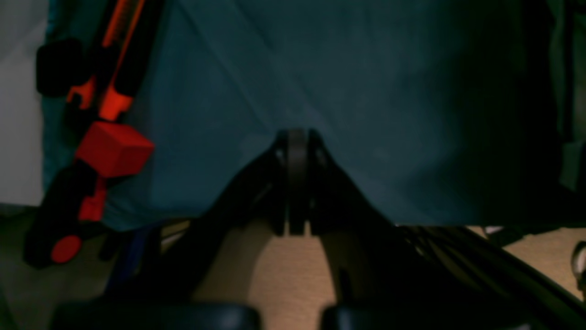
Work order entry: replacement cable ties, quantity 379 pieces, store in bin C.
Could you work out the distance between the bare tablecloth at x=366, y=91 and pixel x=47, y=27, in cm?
approx. 28.3 centimeters
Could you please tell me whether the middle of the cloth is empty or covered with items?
The middle of the cloth is empty, apart from the gripper in front of it.
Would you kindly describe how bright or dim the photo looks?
The photo looks rather dim, with dark shadows in places.
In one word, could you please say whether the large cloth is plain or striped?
Plain
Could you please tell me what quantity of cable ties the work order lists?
379 pieces
